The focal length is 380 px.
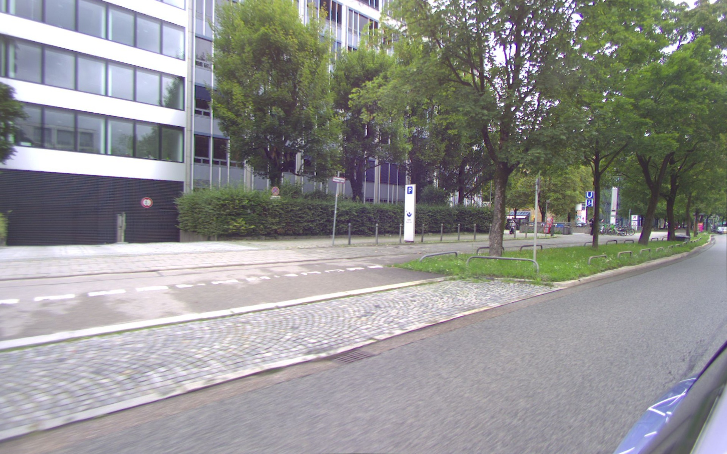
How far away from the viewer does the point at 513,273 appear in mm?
9877

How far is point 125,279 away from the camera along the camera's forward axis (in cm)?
743

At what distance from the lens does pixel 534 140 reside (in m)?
11.7

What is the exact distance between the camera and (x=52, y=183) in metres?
20.2

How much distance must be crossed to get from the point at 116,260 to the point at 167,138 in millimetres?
20640

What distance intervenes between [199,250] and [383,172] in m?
25.2

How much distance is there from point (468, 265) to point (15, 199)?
22.6 m

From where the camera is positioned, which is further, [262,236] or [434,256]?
[262,236]

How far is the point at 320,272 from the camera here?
364 inches

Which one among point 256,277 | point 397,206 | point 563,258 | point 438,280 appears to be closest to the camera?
point 256,277

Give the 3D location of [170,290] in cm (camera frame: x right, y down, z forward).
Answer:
(-345, 119, 687)

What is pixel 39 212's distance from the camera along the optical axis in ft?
65.3

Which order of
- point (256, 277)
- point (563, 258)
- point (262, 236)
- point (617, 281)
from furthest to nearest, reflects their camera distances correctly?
point (262, 236), point (563, 258), point (617, 281), point (256, 277)

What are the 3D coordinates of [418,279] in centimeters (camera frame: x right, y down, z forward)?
(146, 132, 908)

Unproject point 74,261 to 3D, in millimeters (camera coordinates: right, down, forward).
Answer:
(-6851, 901, 9060)

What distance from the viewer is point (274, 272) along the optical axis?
8.95 metres

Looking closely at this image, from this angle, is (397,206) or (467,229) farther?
(467,229)

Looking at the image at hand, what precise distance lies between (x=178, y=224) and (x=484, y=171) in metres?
24.0

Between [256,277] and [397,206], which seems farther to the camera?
[397,206]

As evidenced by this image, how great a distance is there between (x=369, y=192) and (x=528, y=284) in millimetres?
26040

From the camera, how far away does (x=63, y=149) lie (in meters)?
20.5

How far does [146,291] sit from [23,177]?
19.0m

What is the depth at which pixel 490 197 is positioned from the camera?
208 ft
